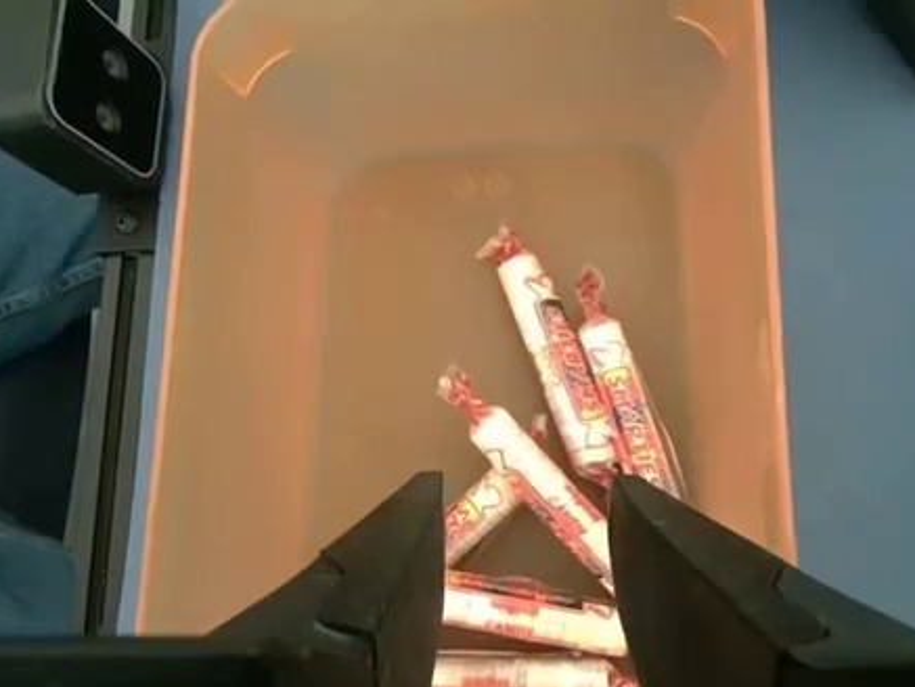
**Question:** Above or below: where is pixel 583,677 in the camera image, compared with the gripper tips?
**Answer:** below

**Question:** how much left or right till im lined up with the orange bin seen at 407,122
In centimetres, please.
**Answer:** left by 3.0 centimetres

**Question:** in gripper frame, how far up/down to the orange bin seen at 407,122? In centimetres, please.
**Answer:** up by 5.7 centimetres

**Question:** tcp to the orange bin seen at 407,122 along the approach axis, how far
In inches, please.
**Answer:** around 4.7 inches

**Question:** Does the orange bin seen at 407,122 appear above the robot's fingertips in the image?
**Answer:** yes

